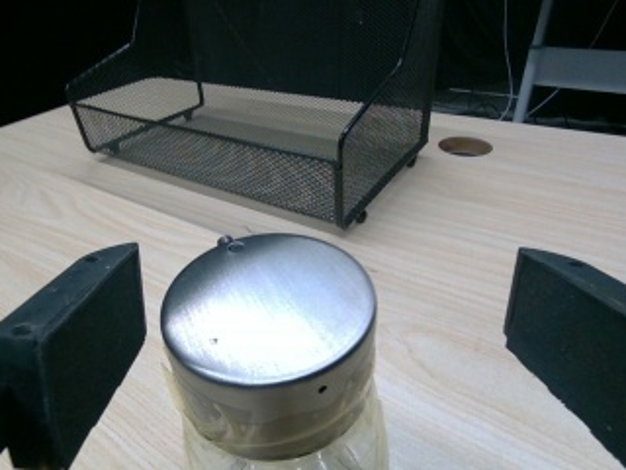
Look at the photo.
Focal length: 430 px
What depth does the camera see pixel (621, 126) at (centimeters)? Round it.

Around 199 cm.

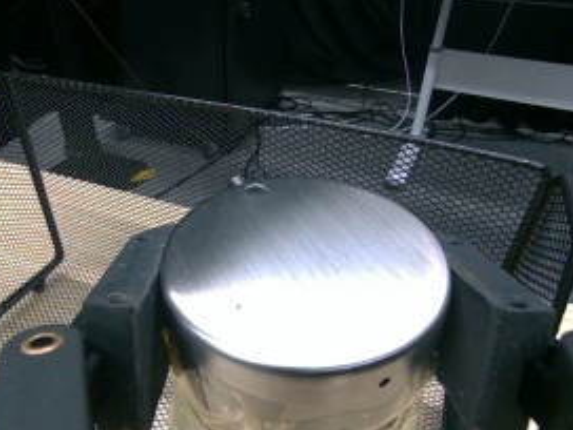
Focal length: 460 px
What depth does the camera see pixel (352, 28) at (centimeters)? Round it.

Around 198 cm.

